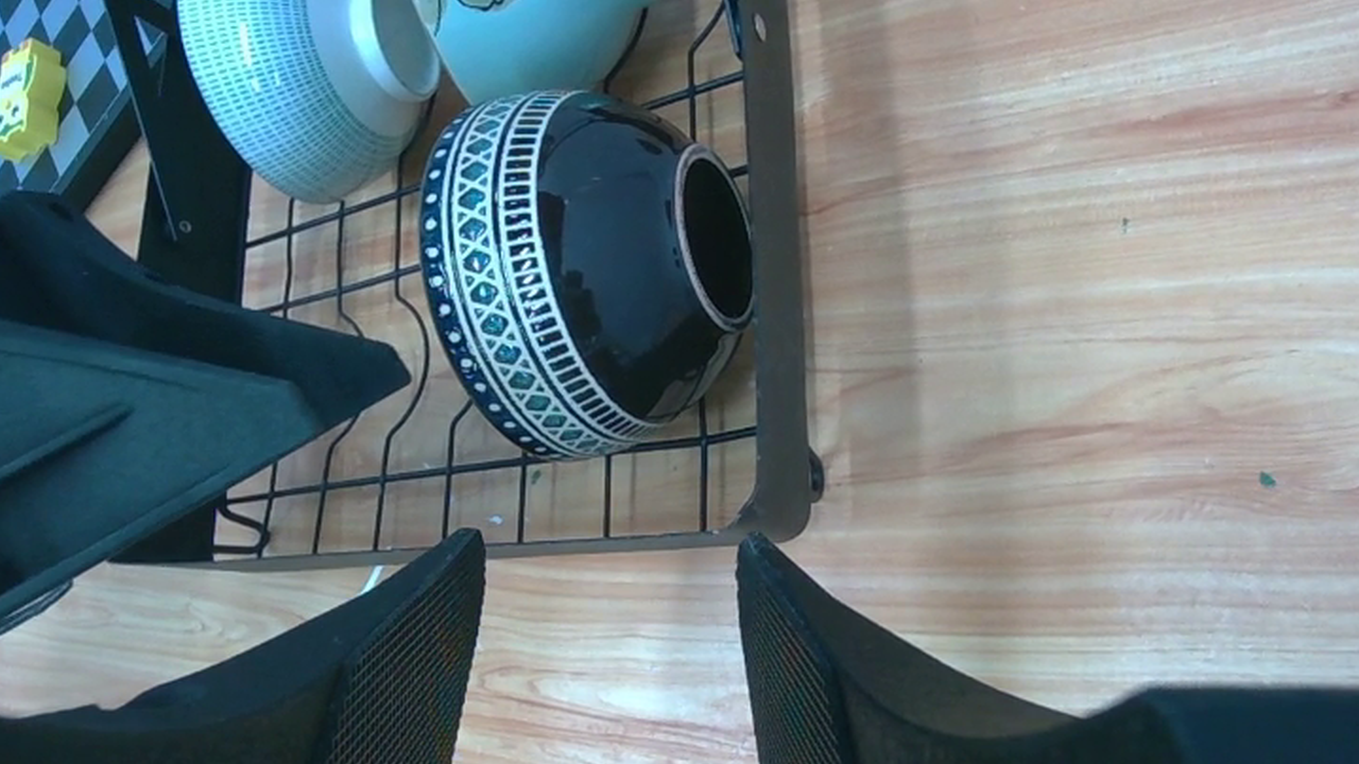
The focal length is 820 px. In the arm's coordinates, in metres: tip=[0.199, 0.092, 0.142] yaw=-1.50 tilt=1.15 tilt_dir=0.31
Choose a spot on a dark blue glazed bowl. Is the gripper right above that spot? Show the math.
Dark blue glazed bowl: at (584, 214)
Where the gripper would land: (818, 583)
Offset right in the image ≈ -0.022 m
Offset up in the image ≈ 0.085 m
Image right, in the arm's axes = (cos(yaw), sin(yaw)) = (cos(-1.50), sin(-1.50)) = (0.071, -0.997)
Image up, in the arm's axes = (-sin(yaw), cos(yaw)) = (0.997, 0.071)
Move = offset right × image right + offset up × image up = -0.022 × (0.071, -0.997) + 0.085 × (0.997, 0.071) = (0.083, 0.028) m
New position = tip + move = (0.199, 0.092) + (0.083, 0.028) = (0.282, 0.120) m
Length of the move = √(0.083² + 0.028²) = 0.088 m
Lined up (within 0.02 m)? 0.088 ≥ 0.02, so no
